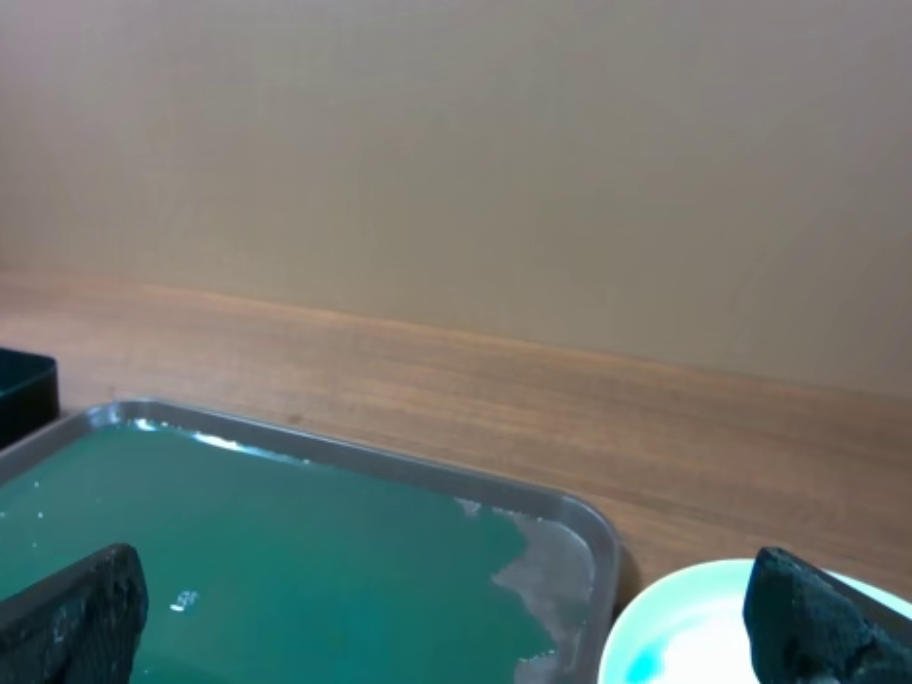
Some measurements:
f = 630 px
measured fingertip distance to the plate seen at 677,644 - 25 centimetres
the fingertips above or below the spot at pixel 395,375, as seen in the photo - below
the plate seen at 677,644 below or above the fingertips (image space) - below
